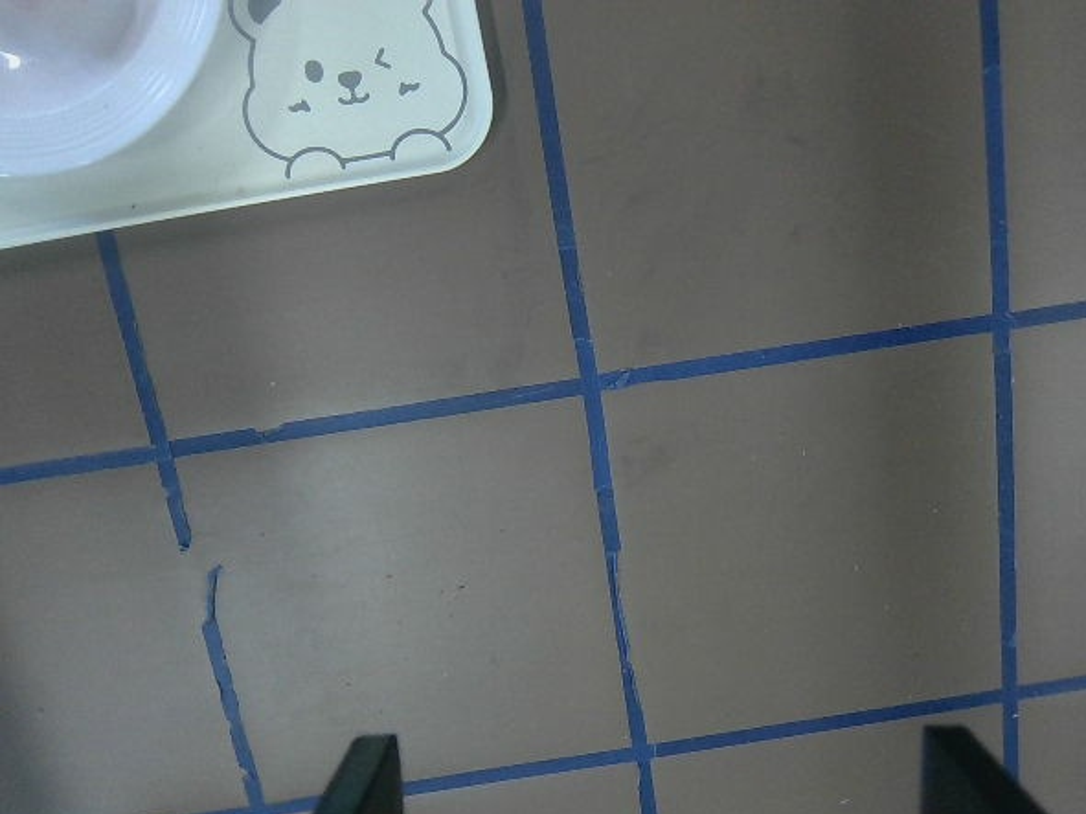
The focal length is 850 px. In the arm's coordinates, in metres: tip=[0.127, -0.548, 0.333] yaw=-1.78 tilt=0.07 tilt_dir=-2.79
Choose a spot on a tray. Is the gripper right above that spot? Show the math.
Tray: pixel (313, 96)
Going straight down, the gripper lands at: (590, 439)
Gap right in the picture ≈ -0.140 m
Gap up in the picture ≈ 0.188 m
Picture right, in the arm's axes = (cos(yaw), sin(yaw)) = (cos(-1.78), sin(-1.78)) = (-0.208, -0.978)
Picture up, in the arm's axes = (-sin(yaw), cos(yaw)) = (0.978, -0.208)
Move = gap right × picture right + gap up × picture up = -0.140 × (-0.208, -0.978) + 0.188 × (0.978, -0.208) = (0.213, 0.098) m
New position = tip + move = (0.127, -0.548) + (0.213, 0.098) = (0.340, -0.450) m
Length of the move = √(0.213² + 0.098²) = 0.234 m
Lined up (within 0.02 m)? 0.234 ≥ 0.02, so no
